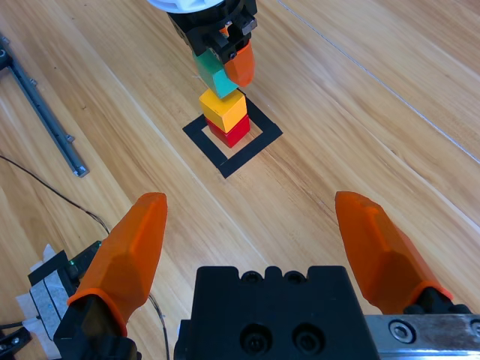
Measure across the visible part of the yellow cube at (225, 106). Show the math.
Actual span: about 5.3 cm
Edge pixels: (208, 89), (239, 120)
Apparent span = sqrt((239 - 208)^2 + (120 - 89)^2) = 44 px
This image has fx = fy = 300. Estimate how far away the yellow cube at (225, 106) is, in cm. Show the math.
Depth = focal length * actual span / apparent span = 300 * 5.3 / 44 = 36.1 cm
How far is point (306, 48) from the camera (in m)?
0.44
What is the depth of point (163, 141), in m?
0.42
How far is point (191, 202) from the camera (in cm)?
39.0
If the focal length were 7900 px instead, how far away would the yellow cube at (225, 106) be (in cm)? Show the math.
Depth = focal length * actual span / apparent span = 7900 * 5.3 / 44 = 951.6 cm
